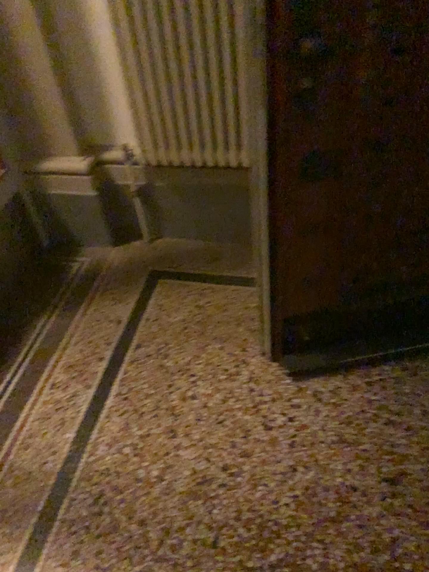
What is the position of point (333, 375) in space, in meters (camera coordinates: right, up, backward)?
(0.40, -0.32, -1.60)

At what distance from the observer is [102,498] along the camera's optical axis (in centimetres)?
136

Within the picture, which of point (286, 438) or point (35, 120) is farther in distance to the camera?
point (35, 120)

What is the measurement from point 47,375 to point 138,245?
2.48 feet

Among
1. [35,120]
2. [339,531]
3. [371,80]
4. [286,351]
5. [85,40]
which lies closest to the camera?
[371,80]

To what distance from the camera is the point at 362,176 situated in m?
1.14

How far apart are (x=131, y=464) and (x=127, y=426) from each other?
0.43 ft

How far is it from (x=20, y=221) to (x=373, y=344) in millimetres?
1528

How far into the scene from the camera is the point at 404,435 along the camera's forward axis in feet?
4.67

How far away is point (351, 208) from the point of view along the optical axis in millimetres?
1202

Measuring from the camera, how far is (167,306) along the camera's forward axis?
6.26ft

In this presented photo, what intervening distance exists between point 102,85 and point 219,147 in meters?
0.50

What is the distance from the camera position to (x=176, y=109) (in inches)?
67.2

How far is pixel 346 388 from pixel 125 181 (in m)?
1.22

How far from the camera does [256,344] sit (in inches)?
67.8

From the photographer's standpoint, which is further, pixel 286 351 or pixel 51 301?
pixel 51 301

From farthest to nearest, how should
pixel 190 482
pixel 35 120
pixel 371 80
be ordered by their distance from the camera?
pixel 35 120 > pixel 190 482 > pixel 371 80

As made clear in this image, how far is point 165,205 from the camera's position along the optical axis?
2.08 meters

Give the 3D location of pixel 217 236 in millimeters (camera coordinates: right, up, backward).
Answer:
(15, 194, -2135)

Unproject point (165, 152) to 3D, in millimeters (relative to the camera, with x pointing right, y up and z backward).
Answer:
(-186, 495, -1836)

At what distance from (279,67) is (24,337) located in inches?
55.1

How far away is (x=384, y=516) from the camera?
1.27 metres

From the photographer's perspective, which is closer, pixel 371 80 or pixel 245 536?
pixel 371 80
